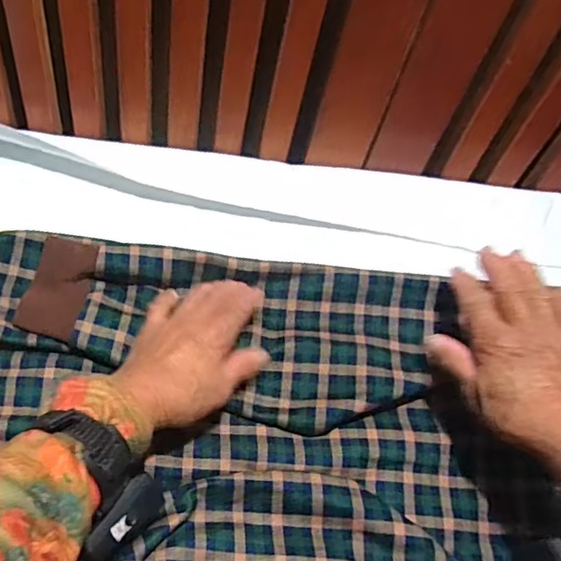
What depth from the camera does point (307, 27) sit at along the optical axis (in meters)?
0.511

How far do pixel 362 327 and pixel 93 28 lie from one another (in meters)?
0.334

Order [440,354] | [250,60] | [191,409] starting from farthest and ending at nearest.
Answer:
1. [250,60]
2. [440,354]
3. [191,409]

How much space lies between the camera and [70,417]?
1.004 ft

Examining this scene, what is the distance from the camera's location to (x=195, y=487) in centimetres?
38.7

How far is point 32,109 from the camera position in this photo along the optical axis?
0.540m

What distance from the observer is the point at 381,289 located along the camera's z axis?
20.70 inches

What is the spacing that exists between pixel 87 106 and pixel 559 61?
388mm

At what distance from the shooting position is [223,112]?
55.5cm

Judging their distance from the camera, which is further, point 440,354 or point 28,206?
point 28,206

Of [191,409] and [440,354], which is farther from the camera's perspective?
[440,354]

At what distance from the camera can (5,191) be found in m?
0.576

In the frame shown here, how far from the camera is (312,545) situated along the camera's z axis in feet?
1.276

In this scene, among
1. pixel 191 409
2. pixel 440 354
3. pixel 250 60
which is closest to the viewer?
pixel 191 409

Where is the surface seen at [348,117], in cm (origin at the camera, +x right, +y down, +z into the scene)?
(4.9, -12.9, 55.9)

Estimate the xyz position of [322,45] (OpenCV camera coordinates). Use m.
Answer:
(0.023, -0.173, 0.520)

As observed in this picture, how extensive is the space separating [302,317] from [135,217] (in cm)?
22.8

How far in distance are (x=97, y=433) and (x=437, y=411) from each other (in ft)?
0.989

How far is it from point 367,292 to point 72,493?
327 mm

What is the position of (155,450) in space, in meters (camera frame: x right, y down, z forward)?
(-0.098, 0.133, 0.406)

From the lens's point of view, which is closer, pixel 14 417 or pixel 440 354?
pixel 14 417

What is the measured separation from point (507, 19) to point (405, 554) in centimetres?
40.5

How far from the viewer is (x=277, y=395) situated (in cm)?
46.0
